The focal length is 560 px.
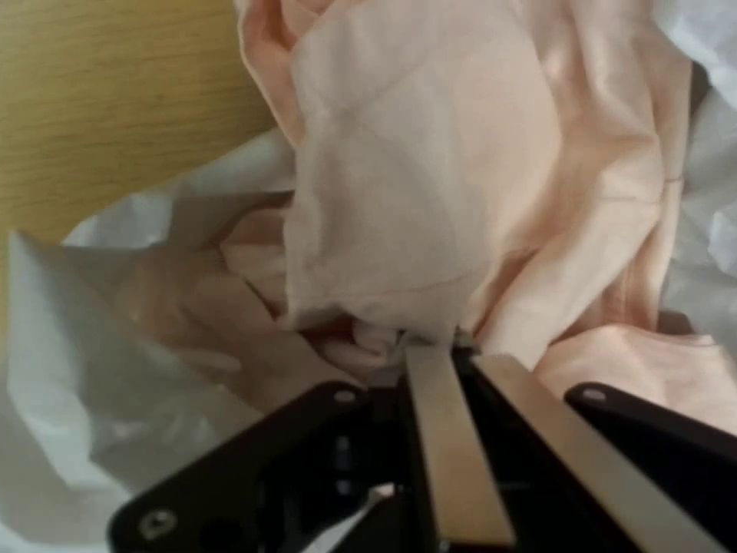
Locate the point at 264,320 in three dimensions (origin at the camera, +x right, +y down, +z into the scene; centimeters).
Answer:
(-3.4, 1.4, 17.8)

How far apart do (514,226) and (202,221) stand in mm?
102

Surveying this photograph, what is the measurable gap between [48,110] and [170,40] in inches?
2.09

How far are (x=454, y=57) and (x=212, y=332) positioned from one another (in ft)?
0.349

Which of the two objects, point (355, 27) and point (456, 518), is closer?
point (456, 518)

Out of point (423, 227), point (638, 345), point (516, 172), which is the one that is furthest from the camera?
point (638, 345)

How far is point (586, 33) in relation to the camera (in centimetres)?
17.3

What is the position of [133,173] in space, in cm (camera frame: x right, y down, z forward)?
(-8.9, -3.9, 20.8)

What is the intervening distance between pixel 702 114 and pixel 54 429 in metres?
0.209

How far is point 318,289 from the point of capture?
15.8 centimetres

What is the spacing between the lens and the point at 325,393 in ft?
0.385

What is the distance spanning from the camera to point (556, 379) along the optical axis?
185mm

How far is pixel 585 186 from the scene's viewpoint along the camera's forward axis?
18.3 cm

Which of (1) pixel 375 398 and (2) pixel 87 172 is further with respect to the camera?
(2) pixel 87 172

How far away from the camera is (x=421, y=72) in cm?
14.6

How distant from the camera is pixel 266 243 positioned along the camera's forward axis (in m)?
0.190

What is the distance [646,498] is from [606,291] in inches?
4.80

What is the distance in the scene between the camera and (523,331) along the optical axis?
0.173m

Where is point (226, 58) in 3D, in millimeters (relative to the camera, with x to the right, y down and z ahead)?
(-50, -77, 197)

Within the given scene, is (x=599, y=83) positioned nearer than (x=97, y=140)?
Yes

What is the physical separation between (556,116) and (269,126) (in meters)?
0.098

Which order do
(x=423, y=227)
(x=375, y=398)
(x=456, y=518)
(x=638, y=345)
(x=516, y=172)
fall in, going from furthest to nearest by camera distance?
(x=638, y=345) → (x=516, y=172) → (x=423, y=227) → (x=375, y=398) → (x=456, y=518)

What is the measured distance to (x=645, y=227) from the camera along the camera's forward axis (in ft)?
0.612
